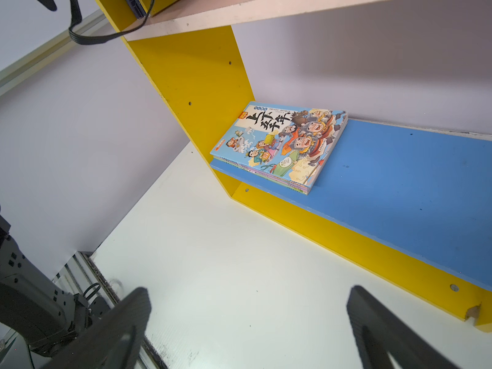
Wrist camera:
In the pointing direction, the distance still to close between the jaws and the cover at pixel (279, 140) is 338 mm.
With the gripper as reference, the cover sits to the right.
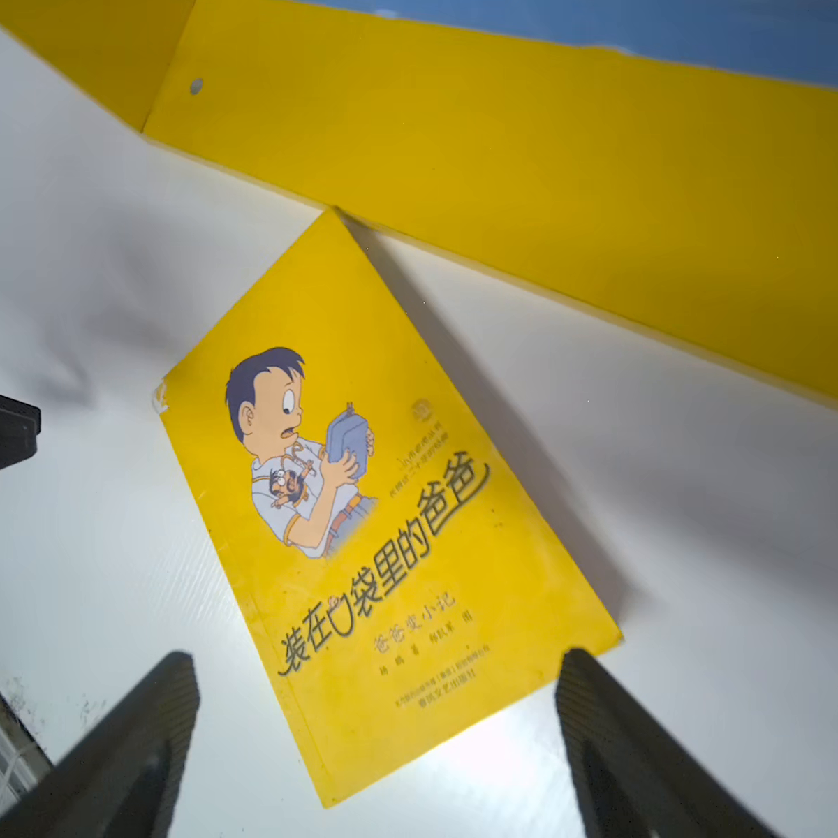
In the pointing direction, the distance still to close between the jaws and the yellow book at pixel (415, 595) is 81 mm.
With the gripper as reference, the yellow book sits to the right.
